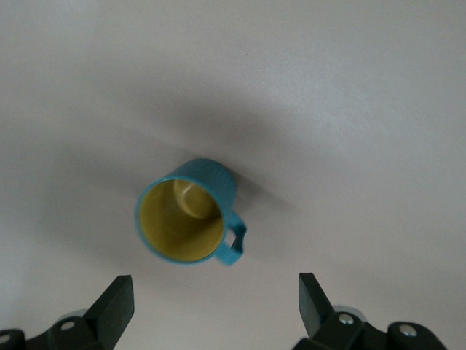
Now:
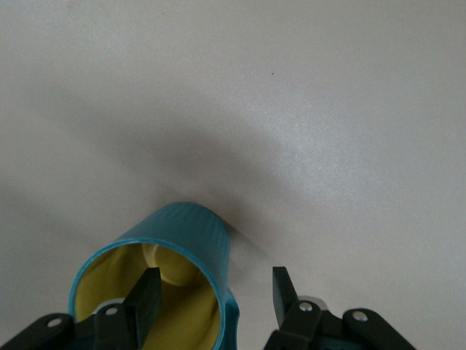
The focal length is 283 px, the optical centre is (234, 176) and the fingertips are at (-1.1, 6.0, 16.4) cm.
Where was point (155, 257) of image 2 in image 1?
[184, 197]
